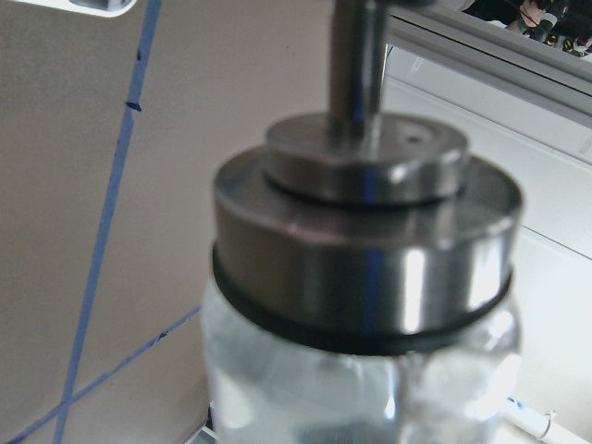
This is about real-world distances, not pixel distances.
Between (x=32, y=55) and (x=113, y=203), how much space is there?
117 millimetres

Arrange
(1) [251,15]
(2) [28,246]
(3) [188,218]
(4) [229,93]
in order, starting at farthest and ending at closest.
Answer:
(3) [188,218]
(4) [229,93]
(1) [251,15]
(2) [28,246]

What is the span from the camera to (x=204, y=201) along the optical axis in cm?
40.6

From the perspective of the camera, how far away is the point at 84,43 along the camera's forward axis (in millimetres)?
208

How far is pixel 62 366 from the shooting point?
0.328 metres

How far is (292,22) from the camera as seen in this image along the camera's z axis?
0.387m

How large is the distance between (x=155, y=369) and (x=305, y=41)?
1.334 feet

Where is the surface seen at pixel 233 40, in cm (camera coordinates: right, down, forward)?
(-4.7, -13.5, 32.0)

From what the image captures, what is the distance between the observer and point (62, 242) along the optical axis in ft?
0.860

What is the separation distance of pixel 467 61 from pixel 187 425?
745 mm

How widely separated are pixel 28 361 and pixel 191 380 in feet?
1.328

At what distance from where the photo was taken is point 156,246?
36.8 centimetres

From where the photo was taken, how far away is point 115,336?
378 mm

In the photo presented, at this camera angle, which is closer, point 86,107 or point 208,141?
point 86,107

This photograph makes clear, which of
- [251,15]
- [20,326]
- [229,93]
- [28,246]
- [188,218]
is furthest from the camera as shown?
[188,218]

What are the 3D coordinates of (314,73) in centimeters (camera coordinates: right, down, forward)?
(1.9, -16.9, 49.1)

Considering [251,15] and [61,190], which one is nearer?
[61,190]

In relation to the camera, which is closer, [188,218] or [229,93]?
[229,93]

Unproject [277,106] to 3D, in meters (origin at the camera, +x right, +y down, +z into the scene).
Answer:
(-0.021, -0.119, 0.446)

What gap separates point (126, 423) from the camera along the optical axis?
50.9 cm

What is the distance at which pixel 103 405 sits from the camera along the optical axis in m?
0.427

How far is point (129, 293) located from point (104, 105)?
0.180m

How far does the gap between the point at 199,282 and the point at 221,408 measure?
0.829 feet
